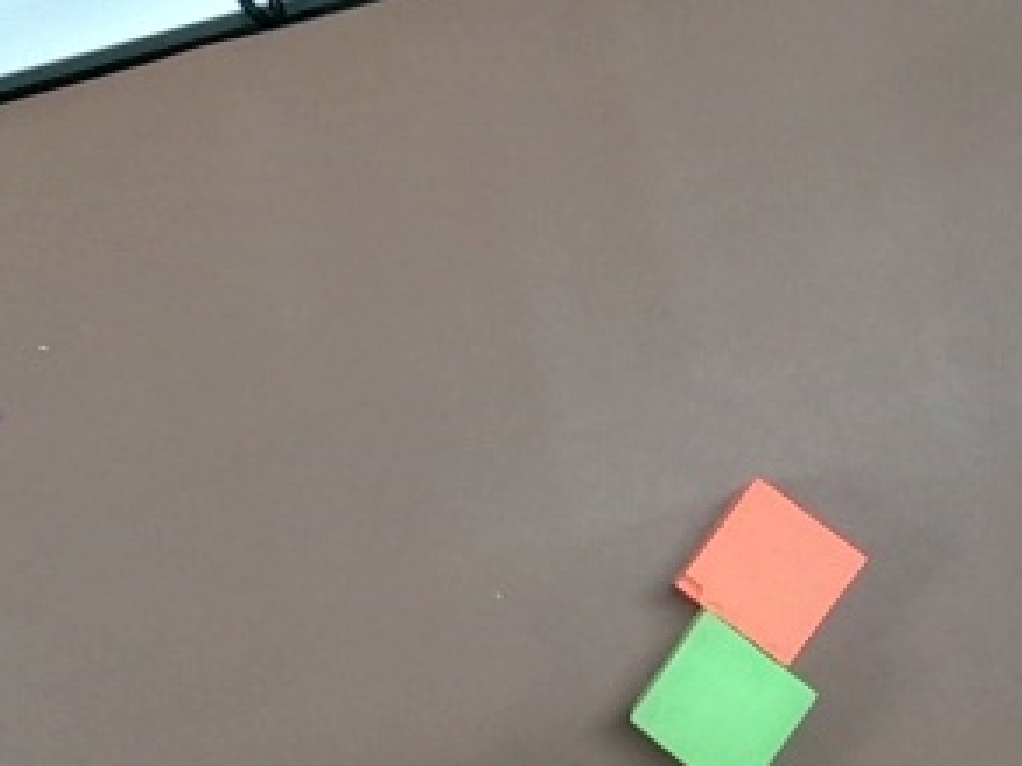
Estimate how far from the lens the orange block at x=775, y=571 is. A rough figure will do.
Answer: The orange block at x=775, y=571 appears at a camera distance of 58 cm.
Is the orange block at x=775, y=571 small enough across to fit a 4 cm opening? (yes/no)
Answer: no
